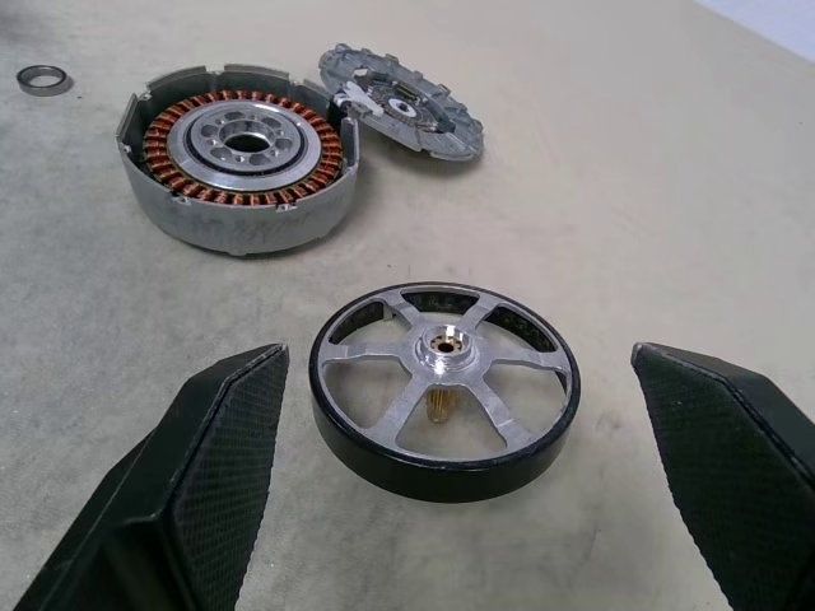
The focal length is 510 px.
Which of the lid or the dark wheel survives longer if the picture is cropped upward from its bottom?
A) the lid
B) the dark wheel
A
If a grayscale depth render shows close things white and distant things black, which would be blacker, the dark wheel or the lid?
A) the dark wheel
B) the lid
B
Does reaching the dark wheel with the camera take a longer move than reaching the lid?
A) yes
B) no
B
